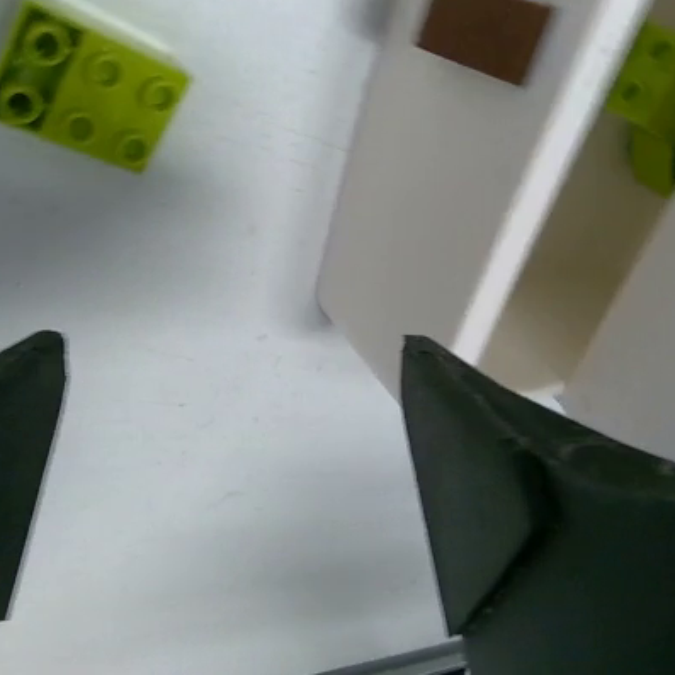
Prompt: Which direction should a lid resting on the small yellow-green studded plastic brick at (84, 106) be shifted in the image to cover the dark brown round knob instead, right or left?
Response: Right

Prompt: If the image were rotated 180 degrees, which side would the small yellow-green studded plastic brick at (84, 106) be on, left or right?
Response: Right

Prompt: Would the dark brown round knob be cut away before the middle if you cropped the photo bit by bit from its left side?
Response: No

